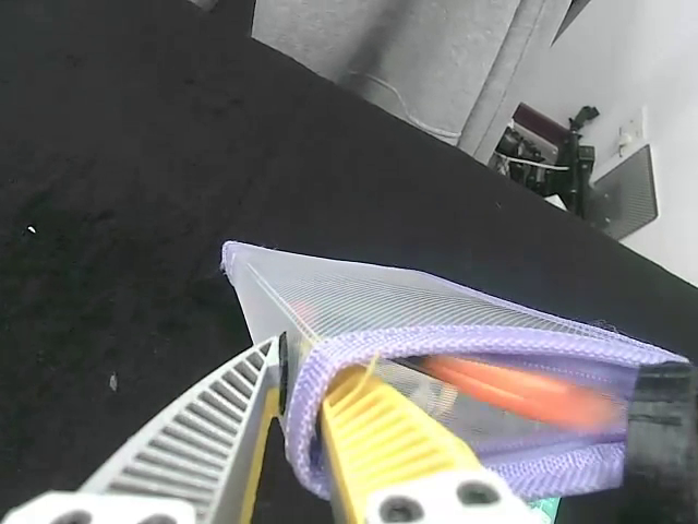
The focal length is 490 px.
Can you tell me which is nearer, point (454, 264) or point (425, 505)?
point (425, 505)

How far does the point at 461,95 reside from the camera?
52.4cm

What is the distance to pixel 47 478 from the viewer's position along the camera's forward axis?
0.240 meters

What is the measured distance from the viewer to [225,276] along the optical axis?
0.321 meters

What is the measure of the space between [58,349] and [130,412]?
52mm

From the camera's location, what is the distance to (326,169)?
392 millimetres

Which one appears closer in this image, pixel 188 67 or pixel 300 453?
pixel 300 453

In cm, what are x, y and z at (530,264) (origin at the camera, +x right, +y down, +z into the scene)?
(16.3, 0.8, 41.6)

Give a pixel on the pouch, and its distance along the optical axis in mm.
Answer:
[502, 386], 133 mm

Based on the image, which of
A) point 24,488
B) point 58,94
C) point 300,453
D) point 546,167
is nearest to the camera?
point 300,453

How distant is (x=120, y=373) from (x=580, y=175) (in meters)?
0.888

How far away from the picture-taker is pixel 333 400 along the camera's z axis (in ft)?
0.347

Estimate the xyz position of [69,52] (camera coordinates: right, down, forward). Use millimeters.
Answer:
(-196, -148, 364)

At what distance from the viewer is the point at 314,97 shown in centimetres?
42.6

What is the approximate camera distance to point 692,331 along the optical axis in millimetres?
442

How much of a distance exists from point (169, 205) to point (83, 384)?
12.4 cm

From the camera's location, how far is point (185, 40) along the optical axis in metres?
0.408

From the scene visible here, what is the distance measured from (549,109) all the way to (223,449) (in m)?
1.109
